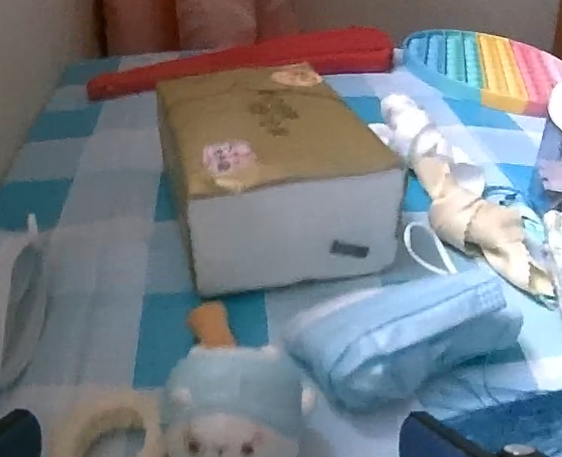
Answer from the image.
What is the true 3D distance from pixel <279, 140> to pixel <405, 368>?
A. 67 mm B. 294 mm C. 179 mm D. 109 mm
D.
need distance pixel <345, 259> to pixel <324, 374>
A. 70 mm B. 152 mm
A.
Which one's further back, pixel <313, 381> or pixel <345, 259>?
A. pixel <345, 259> B. pixel <313, 381>
A.
What depth does the camera see pixel <87, 74> at?
A. 483 mm B. 820 mm C. 1392 mm D. 284 mm
A.
